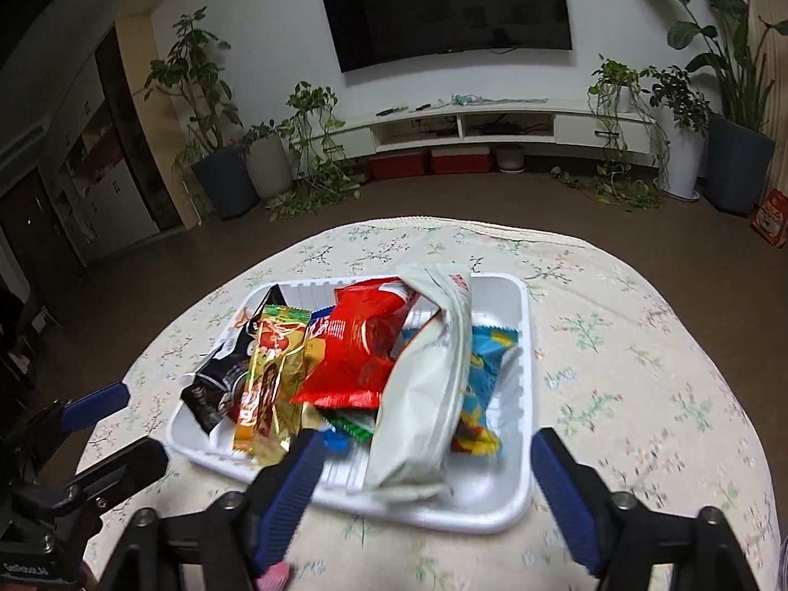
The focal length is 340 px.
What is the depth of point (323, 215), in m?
1.687
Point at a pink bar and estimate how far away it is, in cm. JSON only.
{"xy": [271, 585], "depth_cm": 14.5}
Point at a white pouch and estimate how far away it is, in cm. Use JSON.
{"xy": [425, 392], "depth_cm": 15.4}
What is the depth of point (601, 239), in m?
1.153
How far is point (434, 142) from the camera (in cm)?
161.2
